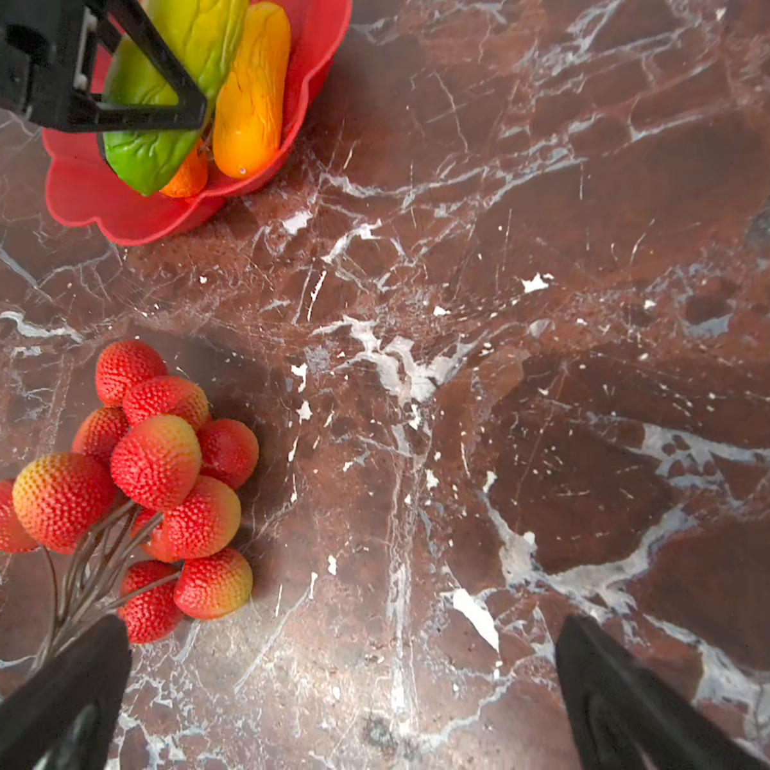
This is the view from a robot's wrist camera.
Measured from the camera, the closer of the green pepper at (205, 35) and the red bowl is the green pepper.
